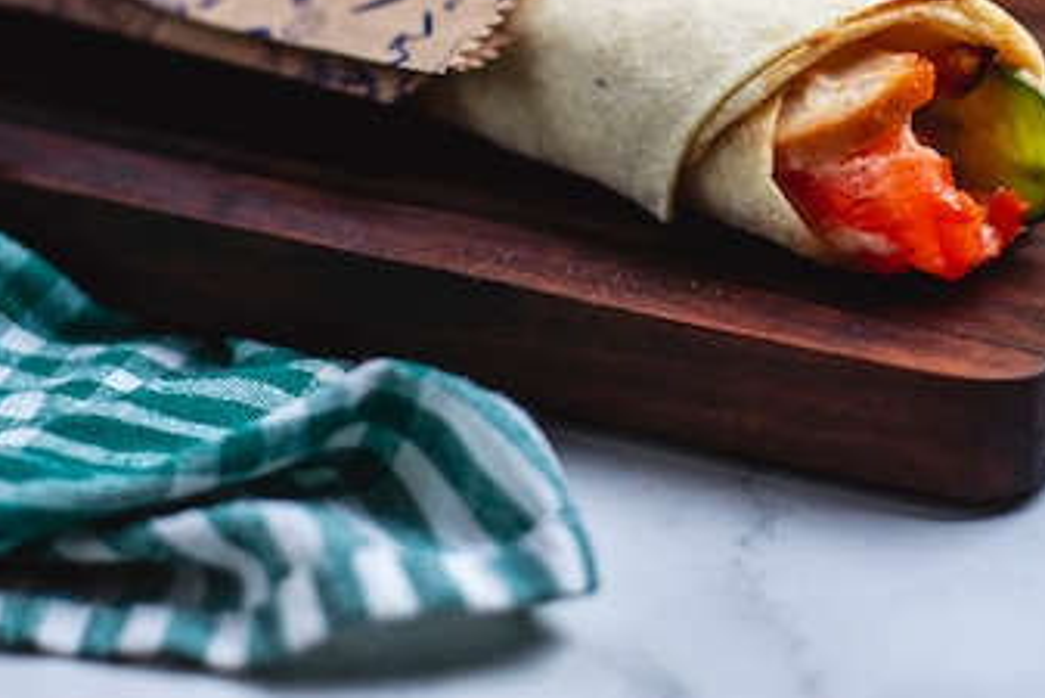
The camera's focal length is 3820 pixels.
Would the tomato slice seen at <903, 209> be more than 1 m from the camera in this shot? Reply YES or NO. NO
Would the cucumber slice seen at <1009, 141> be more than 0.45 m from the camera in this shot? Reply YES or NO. YES
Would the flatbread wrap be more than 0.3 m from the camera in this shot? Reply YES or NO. YES
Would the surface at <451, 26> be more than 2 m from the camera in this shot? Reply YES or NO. NO
